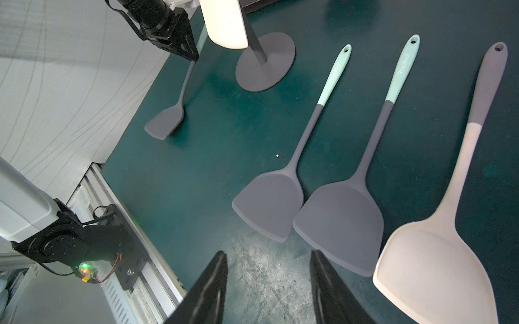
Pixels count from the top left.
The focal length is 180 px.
The grey spatula at (x=338, y=222) lies roughly 14.8 centimeters from the fingertips.
